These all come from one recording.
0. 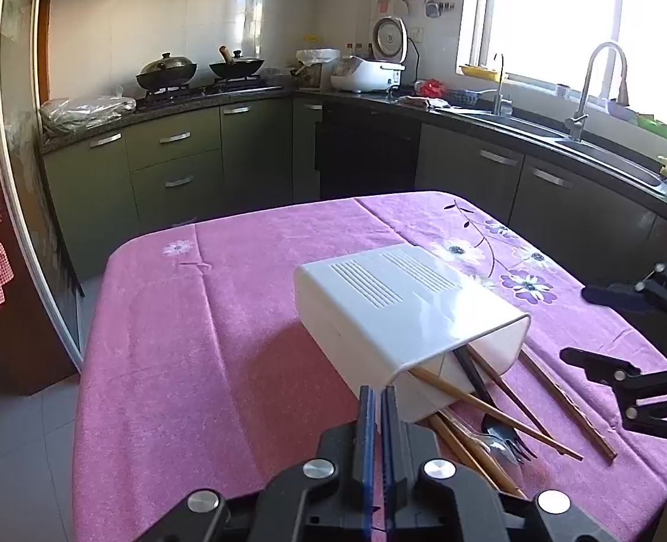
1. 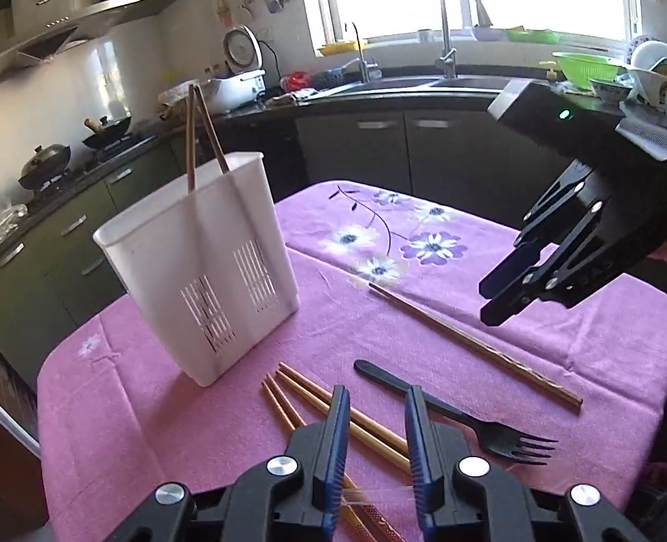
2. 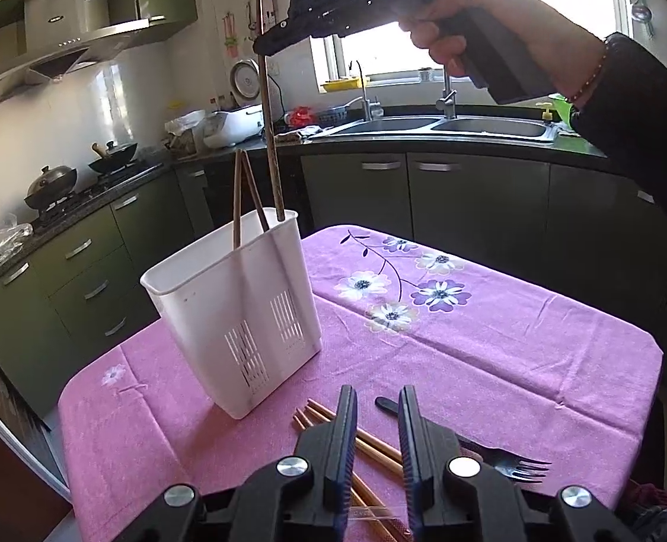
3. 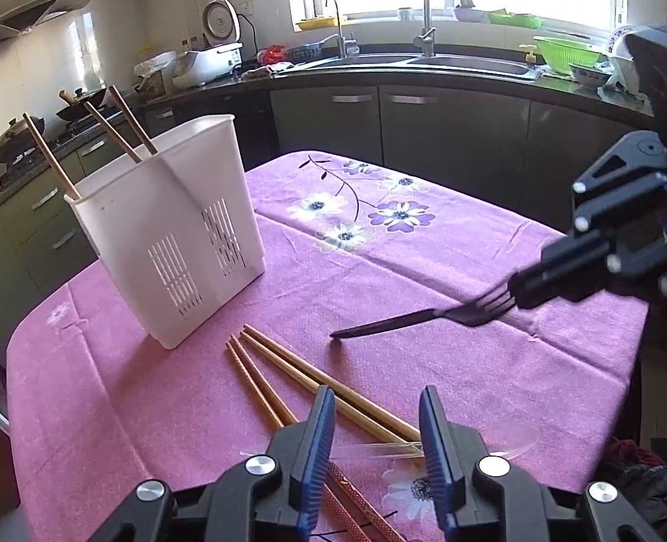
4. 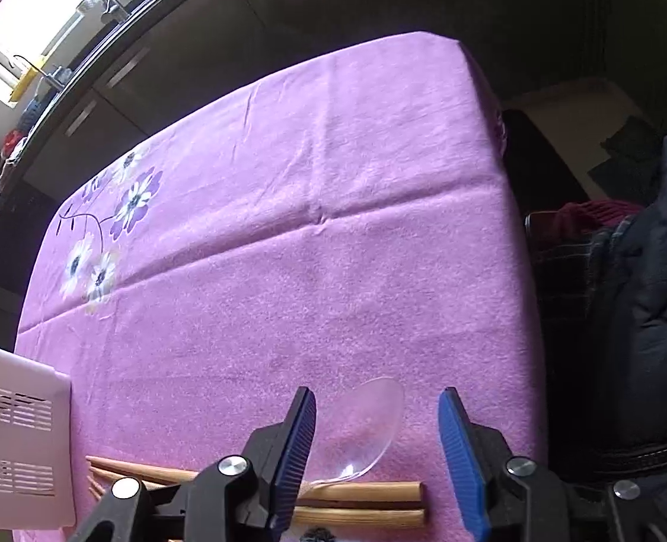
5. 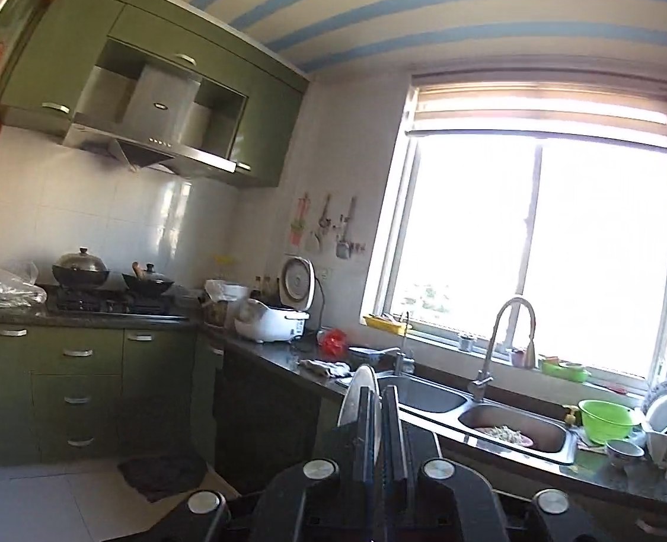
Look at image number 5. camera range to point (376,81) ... 198.1cm
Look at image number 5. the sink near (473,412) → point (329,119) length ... 184.0cm
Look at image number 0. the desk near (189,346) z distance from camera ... 31.4cm
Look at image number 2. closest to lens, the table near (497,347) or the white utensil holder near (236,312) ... The white utensil holder
